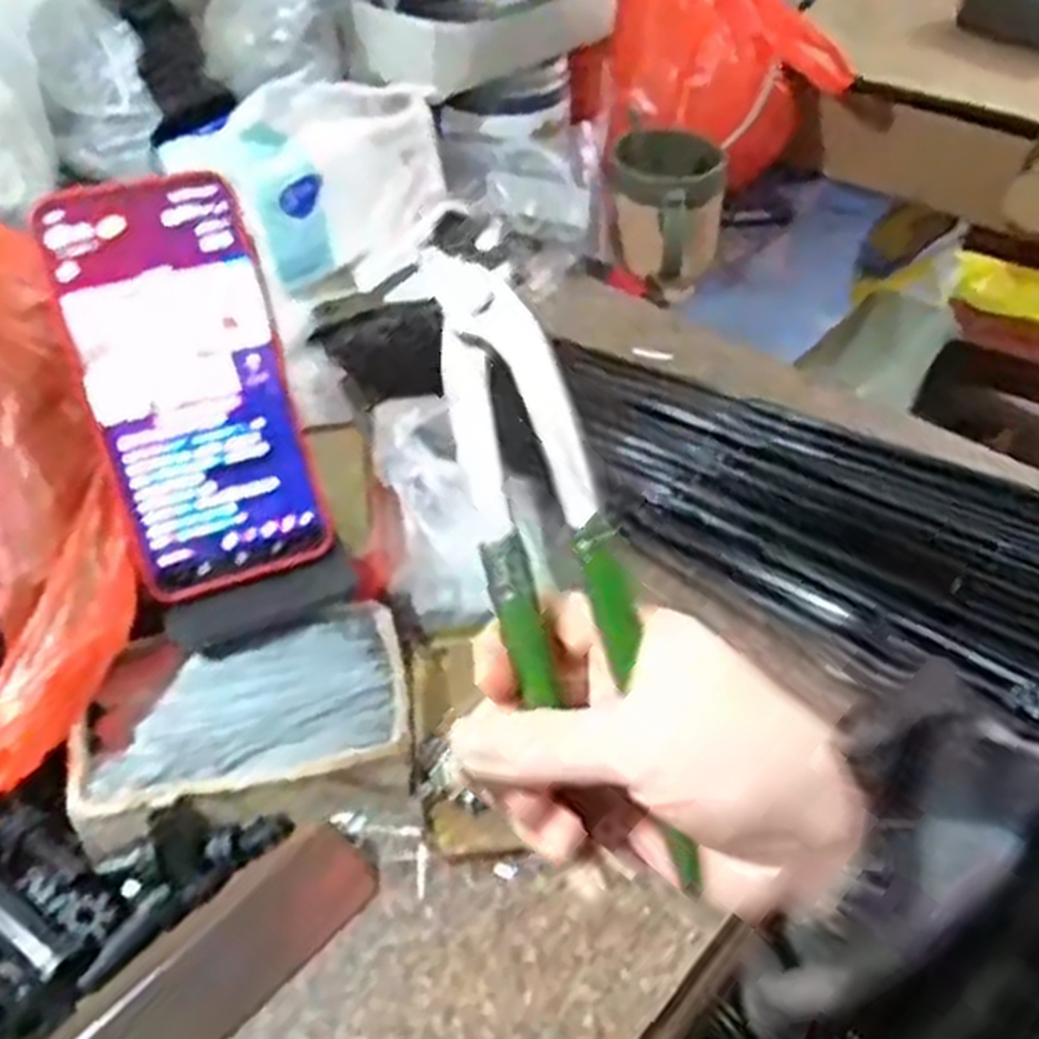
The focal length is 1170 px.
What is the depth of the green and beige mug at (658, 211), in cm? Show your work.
Edge pixels: (666, 129), (667, 293)
True size across the view ≈ 12.0 cm
Size in pixels = sqrt((667 - 666)^2 + (293 - 129)^2) = 164 px
Depth = focal length * true size / size in pixels = 1170 * 12.0 / 164 = 85.6 cm
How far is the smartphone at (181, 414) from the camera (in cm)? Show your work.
Edge pixels: (125, 182), (254, 581)
True size across the view ≈ 17.0 cm
Size in pixels = sqrt((254 - 125)^2 + (581 - 182)^2) = 419 px
Depth = focal length * true size / size in pixels = 1170 * 17.0 / 419 = 47.5 cm
